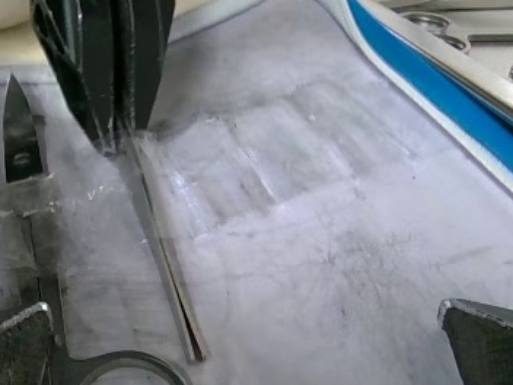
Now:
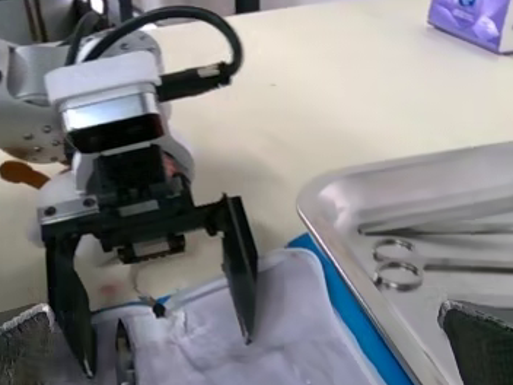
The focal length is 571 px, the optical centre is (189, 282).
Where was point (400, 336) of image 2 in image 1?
[478, 71]
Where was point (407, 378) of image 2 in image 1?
[502, 127]
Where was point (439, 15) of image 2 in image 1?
out of view
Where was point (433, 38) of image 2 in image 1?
out of view
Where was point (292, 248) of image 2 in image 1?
out of view
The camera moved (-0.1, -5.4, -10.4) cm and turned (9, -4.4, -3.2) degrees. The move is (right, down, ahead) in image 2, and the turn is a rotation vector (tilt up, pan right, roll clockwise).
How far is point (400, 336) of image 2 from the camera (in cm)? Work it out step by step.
Same point in image 1: (478, 71)
Lens distortion: small
Without the rotation = (478, 71) rotated by (-9, 4.4, 3.2) degrees = (531, 179)
Shift in y = 179 - 336 = -157 px
Pixels from centre = 179 - 282 = -103 px
Depth = (focal length × move down - pixels from centre × move ahead) / shift = (571 × (-5.4) - (-103) × (-10.4)) / (-157) = (-3083.4 - 1071.2) / (-157) = -4154.6 / (-157) = 26.5 cm
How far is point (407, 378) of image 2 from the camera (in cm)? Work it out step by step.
Same point in image 1: (502, 127)
Lens distortion: small
Without the rotation = (502, 127) rotated by (-9, 4.4, 3.2) degrees = (558, 234)
Shift in x = 558 - 407 = 151 px
Pixels from centre = 558 - 189 = 369 px
Depth = (focal length × move right - pixels from centre × move ahead) / shift = (571 × (-0.1) - 369 × (-10.4)) / 151 = (-57.1 - (-3837.6)) / 151 = 3780.5 / 151 = 25.0 cm
